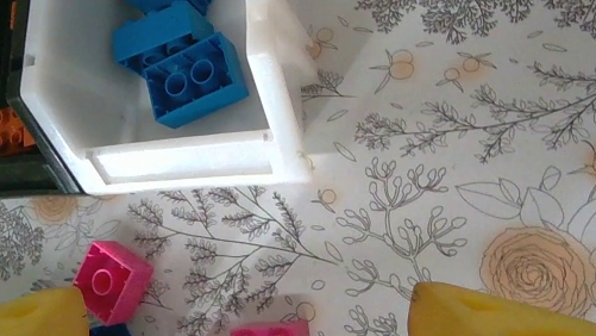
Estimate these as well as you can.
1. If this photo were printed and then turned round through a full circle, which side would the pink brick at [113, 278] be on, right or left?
Left
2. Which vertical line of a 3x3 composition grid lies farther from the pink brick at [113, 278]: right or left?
Right
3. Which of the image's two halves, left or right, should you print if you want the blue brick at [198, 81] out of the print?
Right
